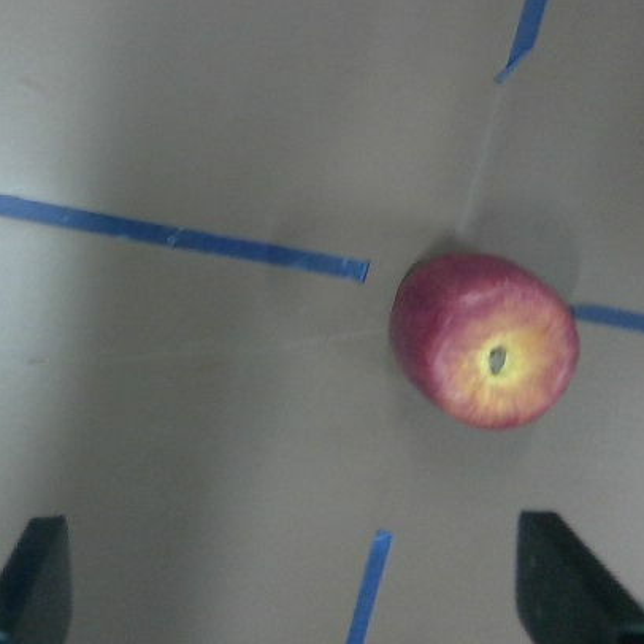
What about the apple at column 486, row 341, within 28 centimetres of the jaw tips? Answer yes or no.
yes
